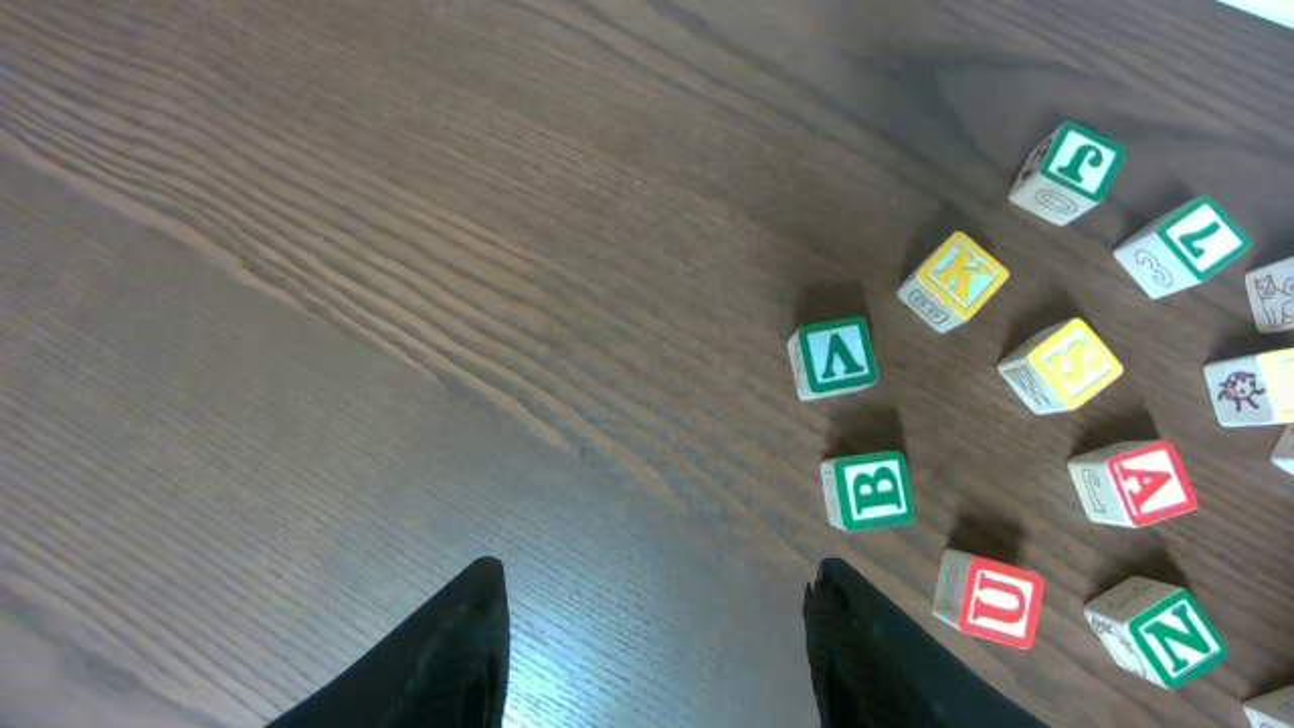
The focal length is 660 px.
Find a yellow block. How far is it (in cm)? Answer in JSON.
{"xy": [1076, 362], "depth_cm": 27.8}
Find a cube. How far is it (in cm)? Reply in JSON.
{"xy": [1147, 619], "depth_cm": 26.1}
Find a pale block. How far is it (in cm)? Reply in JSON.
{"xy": [1062, 185], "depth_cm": 29.0}
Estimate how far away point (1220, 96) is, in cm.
32.3
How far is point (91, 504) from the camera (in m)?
0.324
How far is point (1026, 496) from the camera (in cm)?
29.9
